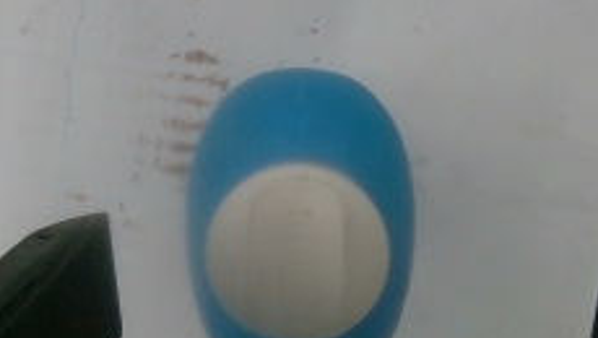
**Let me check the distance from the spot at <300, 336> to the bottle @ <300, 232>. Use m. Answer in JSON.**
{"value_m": 0.021}

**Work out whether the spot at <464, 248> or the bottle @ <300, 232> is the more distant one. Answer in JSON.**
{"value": "spot at <464, 248>"}

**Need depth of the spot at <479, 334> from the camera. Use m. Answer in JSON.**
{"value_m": 0.290}

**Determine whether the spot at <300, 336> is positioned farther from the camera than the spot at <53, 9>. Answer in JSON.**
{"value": false}

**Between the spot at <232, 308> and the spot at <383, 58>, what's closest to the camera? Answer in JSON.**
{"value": "spot at <232, 308>"}

